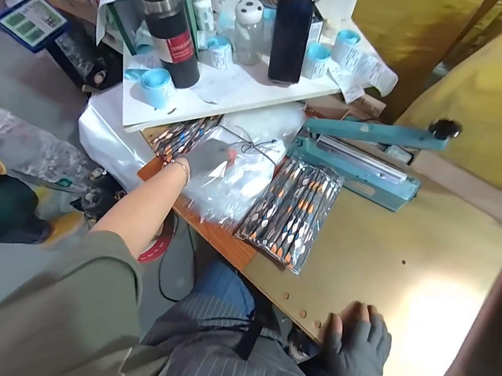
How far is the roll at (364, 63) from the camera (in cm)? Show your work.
Edge pixels: (335, 38), (393, 87)
Actual size ≈ 20.0 cm
Size in pixels = √((393 − 335)² + (87 − 38)²) = 76 px
Focal length ≈ 230 px
Distance = focal length × actual size / size in pixels = 230 × 20.0 / 76 = 60.5 cm
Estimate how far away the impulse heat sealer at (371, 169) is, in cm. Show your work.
Edge pixels: (290, 147), (445, 147)
Actual size ≈ 34.3 cm
Size in pixels = 445 − 290 = 155 px
Distance = focal length × actual size / size in pixels = 230 × 34.3 / 155 = 50.9 cm
